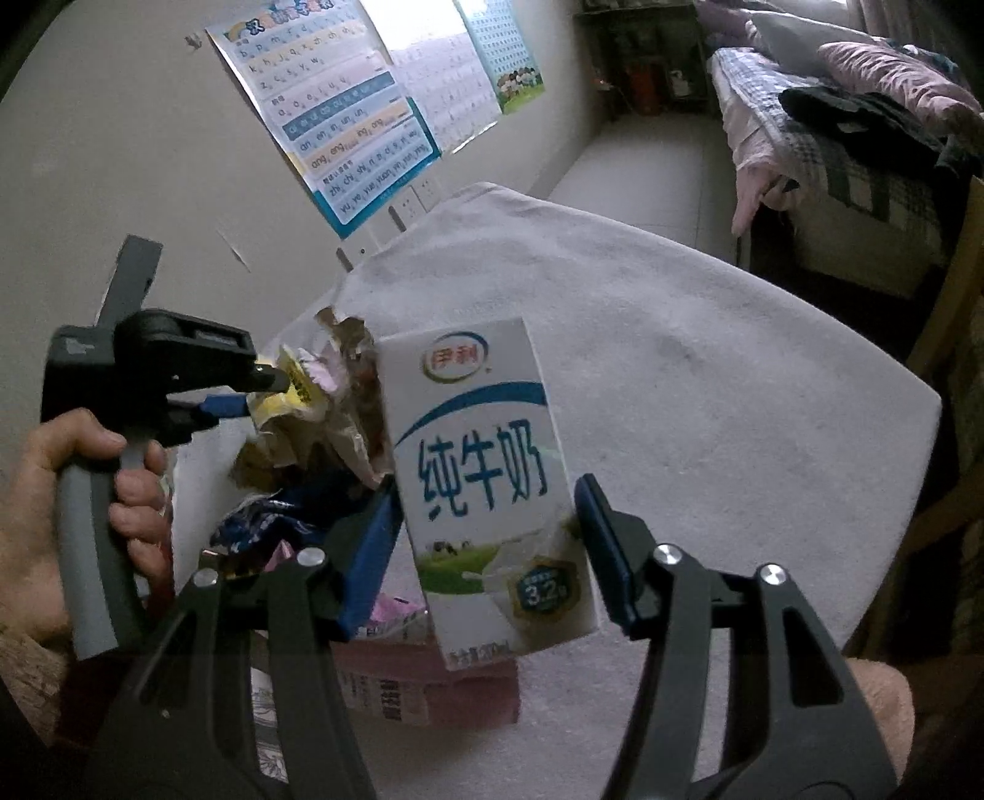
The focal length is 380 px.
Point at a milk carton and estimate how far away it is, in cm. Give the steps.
Position in the image: (469, 423)
Edge pixels: (403, 508), (565, 471)
Span in pixels = sqrt((565 - 403)^2 + (508 - 471)^2) = 166 px
Real span: about 4.5 cm
Distance from the camera = focal length * real span / span in pixels = 380 * 4.5 / 166 = 10.3 cm
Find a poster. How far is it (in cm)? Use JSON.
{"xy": [329, 98], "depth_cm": 55.7}
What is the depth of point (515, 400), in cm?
10.4
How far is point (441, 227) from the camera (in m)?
0.402
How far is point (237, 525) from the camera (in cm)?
16.8
